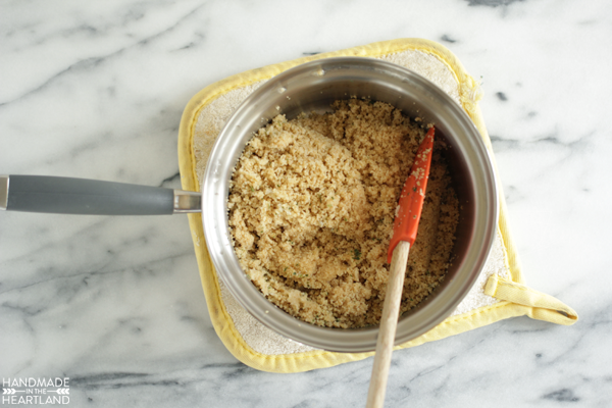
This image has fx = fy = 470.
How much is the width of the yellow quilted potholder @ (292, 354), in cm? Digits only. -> 23.9
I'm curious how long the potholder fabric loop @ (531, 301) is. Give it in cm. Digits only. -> 6.6
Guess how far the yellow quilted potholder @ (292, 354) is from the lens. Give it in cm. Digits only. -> 32.3
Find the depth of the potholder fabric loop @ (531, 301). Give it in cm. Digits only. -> 31.8
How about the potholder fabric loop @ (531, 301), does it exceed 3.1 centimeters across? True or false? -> false
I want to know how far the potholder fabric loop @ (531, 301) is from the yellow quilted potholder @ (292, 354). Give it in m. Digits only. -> 0.165
